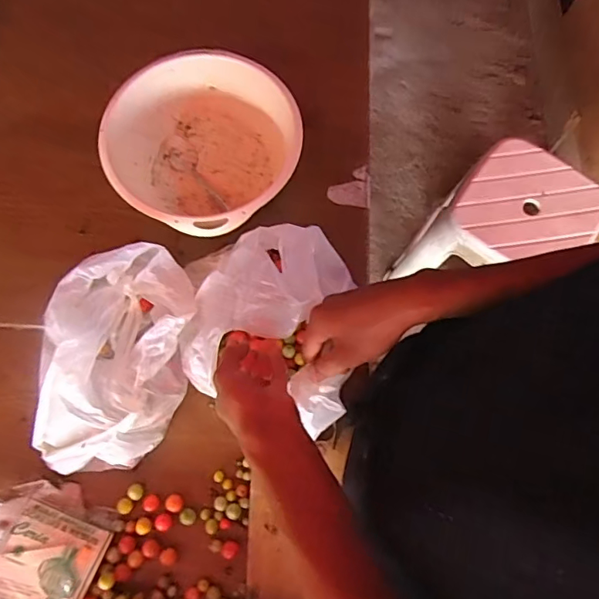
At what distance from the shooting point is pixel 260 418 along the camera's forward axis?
1.289ft

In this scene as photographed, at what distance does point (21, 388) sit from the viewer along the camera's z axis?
0.630 metres

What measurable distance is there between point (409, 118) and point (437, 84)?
0.592ft

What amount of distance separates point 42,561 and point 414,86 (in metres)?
1.684

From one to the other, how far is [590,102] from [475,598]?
151.3 centimetres

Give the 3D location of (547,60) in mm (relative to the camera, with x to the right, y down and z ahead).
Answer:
(856, -824, 1730)

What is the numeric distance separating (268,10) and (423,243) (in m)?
0.577

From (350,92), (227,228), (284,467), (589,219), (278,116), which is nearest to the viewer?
(284,467)

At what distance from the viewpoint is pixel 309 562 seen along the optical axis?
31.9 cm

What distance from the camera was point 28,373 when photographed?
63.6 centimetres

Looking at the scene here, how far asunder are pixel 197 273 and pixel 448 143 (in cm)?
126.9

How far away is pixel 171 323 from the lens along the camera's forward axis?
0.558m

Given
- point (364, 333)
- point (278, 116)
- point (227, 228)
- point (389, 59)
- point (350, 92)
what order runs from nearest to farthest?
point (364, 333) → point (227, 228) → point (278, 116) → point (350, 92) → point (389, 59)

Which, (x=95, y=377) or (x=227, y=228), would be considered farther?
(x=227, y=228)

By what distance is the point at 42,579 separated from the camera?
0.539 meters

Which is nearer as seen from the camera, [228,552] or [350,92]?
[228,552]

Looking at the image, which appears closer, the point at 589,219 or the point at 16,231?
the point at 16,231

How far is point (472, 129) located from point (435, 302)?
146.9cm

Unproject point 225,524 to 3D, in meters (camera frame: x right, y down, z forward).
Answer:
(-0.087, 0.261, 0.583)

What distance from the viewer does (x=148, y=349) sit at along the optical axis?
0.548 metres

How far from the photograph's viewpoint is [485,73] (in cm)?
173.6

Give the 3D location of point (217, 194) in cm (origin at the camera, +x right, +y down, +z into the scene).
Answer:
(-11.4, -14.5, 69.7)

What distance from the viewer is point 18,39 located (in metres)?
0.737
